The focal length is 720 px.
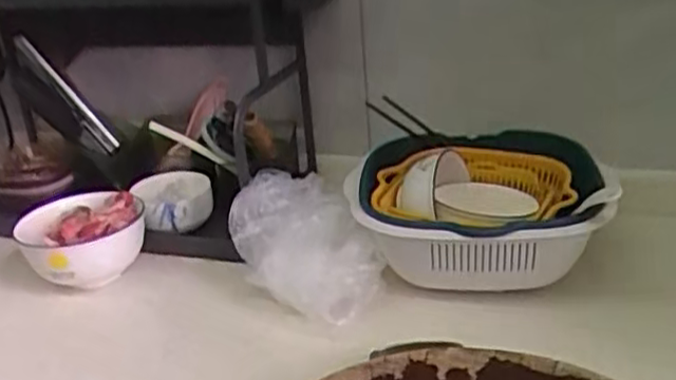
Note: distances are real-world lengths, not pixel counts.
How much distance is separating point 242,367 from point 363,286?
5.73 inches

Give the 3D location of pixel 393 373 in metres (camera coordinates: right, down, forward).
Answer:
(0.047, 0.155, 0.612)

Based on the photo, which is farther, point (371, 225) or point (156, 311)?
point (156, 311)

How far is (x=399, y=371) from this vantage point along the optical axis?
613mm

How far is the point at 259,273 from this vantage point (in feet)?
2.552

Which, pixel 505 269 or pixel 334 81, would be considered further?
pixel 334 81

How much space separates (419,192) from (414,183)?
0.017m

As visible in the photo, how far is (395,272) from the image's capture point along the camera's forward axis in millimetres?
781

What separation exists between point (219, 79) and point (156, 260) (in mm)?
260

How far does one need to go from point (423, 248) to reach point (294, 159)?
0.351m

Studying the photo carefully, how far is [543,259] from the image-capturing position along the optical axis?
27.51 inches

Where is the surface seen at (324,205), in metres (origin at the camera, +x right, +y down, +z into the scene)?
(-0.015, 0.017, 0.807)

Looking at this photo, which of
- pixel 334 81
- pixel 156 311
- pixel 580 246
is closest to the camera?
pixel 580 246

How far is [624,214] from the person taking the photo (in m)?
0.948

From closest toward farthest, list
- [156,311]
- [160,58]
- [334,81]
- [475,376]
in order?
[475,376] → [156,311] → [334,81] → [160,58]

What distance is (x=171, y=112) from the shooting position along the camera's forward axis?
109.1 centimetres

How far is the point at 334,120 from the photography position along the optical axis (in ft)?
3.398

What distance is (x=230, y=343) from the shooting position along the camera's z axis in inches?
29.04

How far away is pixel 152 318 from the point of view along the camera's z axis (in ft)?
2.614

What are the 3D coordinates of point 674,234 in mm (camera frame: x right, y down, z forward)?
(450, 60, 965)

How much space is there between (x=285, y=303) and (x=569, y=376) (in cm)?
29.7

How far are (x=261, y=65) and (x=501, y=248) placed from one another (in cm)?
35.7
